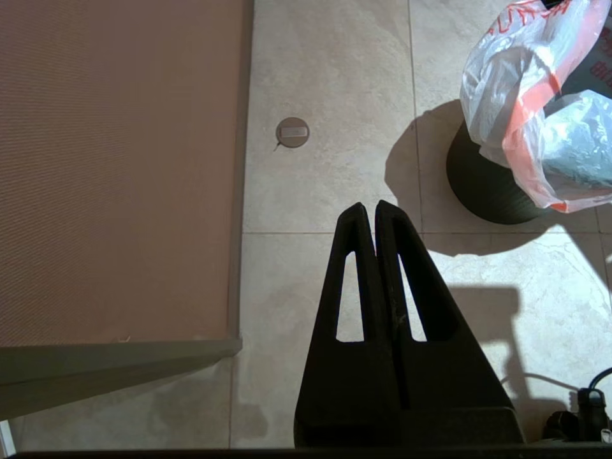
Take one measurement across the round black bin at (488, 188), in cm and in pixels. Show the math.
True size ≈ 17.2 cm
Edge pixels: (449, 149), (521, 222)
Apparent size = √((521 - 449)² + (222 - 149)²) = 103 px
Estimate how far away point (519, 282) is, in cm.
69.1
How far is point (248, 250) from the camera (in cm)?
69.4
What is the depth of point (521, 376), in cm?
64.5
